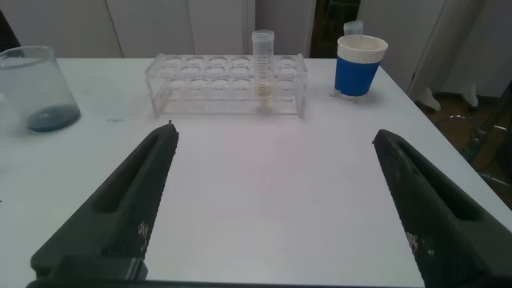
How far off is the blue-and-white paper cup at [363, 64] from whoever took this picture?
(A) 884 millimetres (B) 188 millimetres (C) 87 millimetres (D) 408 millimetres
D
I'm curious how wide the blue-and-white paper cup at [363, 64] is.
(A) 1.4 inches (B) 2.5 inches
B
